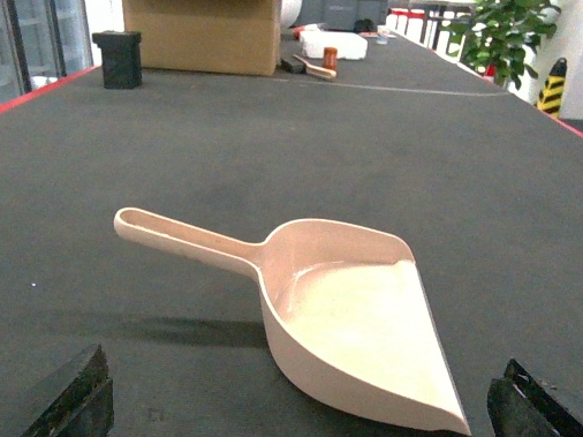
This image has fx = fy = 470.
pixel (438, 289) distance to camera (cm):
49.0
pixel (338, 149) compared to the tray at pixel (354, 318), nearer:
tray at pixel (354, 318)
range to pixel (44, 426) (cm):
7.4
